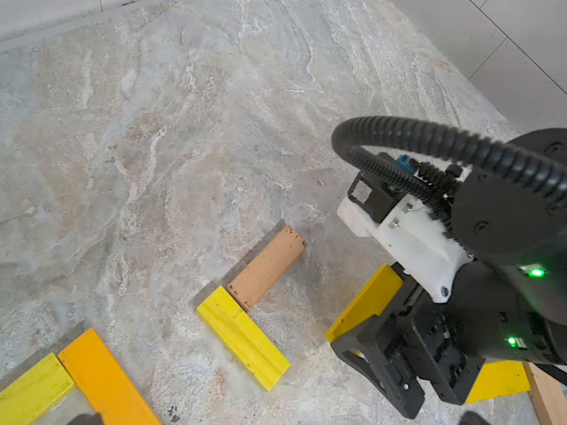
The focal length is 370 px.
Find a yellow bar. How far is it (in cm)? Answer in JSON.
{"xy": [262, 359], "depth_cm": 31.2}
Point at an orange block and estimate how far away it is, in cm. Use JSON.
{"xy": [130, 420], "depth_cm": 26.6}
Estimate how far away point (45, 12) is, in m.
0.40
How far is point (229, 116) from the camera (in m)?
0.41
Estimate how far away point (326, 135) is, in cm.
44.2
